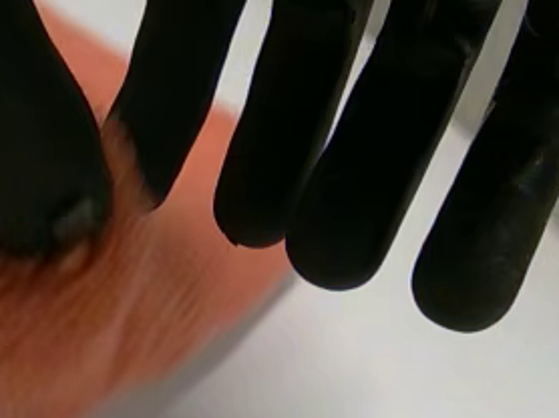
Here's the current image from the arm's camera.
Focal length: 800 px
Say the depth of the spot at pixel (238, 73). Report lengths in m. Approximately 0.433 m
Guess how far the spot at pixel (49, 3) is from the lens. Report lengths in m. Approximately 0.345 m
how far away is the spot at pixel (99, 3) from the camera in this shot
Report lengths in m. Approximately 0.380 m
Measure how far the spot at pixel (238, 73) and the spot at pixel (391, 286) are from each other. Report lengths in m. Approximately 0.150 m
